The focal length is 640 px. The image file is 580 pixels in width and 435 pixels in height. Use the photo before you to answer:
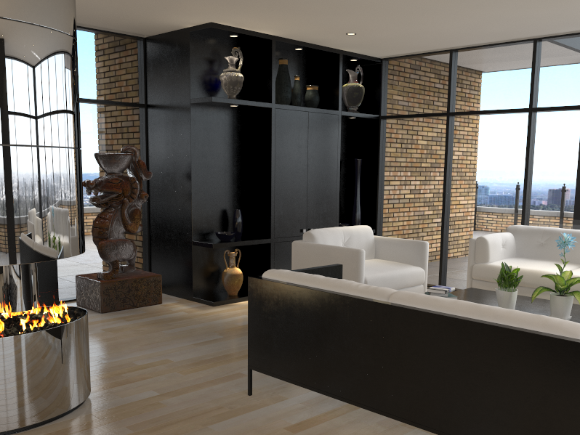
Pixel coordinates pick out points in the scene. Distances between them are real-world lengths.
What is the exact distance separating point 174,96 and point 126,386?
353cm

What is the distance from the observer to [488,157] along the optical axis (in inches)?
278

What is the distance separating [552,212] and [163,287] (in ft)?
13.8

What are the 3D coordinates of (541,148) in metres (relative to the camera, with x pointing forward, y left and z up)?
(6.63, -2.60, 0.71)

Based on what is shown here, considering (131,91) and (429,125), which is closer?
(131,91)

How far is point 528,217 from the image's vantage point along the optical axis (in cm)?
675

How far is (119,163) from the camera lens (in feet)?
20.6

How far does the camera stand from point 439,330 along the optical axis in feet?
9.47

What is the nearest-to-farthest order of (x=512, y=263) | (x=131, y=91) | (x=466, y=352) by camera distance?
1. (x=466, y=352)
2. (x=512, y=263)
3. (x=131, y=91)

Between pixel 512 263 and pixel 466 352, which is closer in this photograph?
pixel 466 352

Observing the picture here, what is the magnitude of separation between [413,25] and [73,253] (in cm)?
403

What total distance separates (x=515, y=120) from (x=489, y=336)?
4659 mm

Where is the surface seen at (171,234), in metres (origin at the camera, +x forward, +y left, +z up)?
(6.91, 1.27, -0.18)

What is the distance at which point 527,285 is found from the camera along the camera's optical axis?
5755 mm

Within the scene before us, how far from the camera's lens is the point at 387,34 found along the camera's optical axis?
21.6 ft

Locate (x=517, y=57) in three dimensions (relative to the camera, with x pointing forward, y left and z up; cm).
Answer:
(680, -238, 168)

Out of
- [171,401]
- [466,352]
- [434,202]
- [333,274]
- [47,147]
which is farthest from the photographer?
[434,202]

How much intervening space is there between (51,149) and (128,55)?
12.6 feet

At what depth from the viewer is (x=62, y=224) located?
3.50m

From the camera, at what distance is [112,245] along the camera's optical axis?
620 centimetres

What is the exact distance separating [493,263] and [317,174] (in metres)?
2.27

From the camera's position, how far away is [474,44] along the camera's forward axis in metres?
7.10
